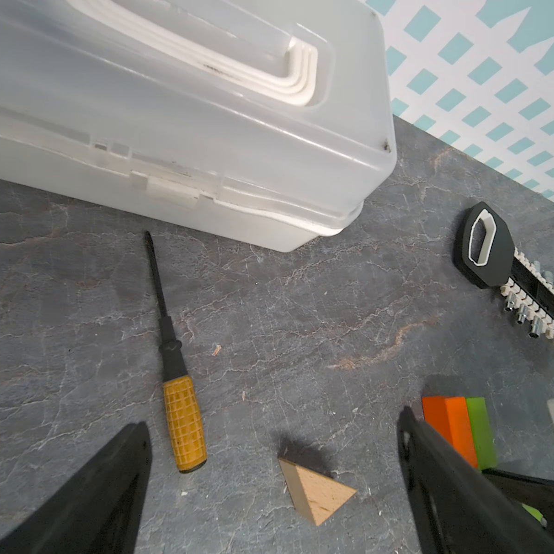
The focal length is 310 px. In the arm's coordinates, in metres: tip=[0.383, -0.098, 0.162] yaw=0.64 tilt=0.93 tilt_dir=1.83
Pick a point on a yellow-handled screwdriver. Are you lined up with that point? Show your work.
Yellow-handled screwdriver: pixel (183, 422)
Where the gripper would land if lowered straight down: (183, 420)
Gap right in the image ≈ 0.001 m
Gap up in the image ≈ -0.001 m
Image right, in the arm's axes = (cos(yaw), sin(yaw)) = (cos(0.64), sin(0.64)) = (0.802, 0.597)
Image up, in the arm's axes = (-sin(yaw), cos(yaw)) = (-0.597, 0.802)
Move = gap right × image right + gap up × image up = 0.001 × (0.802, 0.597) + (-0.001) × (-0.597, 0.802) = (0.001, 0.000) m
Goal = tip + move = (0.383, -0.098) + (0.001, 0.000) = (0.384, -0.098) m
Distance to move = √(0.001² + 0.000²) = 0.001 m
Lined up (within 0.02 m)? 0.001 < 0.02, so yes
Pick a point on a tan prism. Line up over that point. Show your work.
Tan prism: pixel (316, 488)
Where the gripper would land if lowered straight down: (183, 420)
Gap right in the image ≈ 0.096 m
Gap up in the image ≈ -0.044 m
Image right, in the arm's axes = (cos(yaw), sin(yaw)) = (cos(0.64), sin(0.64)) = (0.802, 0.597)
Image up, in the arm's axes = (-sin(yaw), cos(yaw)) = (-0.597, 0.802)
Move = gap right × image right + gap up × image up = 0.096 × (0.802, 0.597) + (-0.044) × (-0.597, 0.802) = (0.103, 0.022) m
Goal = tip + move = (0.383, -0.098) + (0.103, 0.022) = (0.486, -0.076) m
Distance to move = √(0.103² + 0.022²) = 0.105 m
Lined up before moving (within 0.02 m)? 0.105 ≥ 0.02, so no
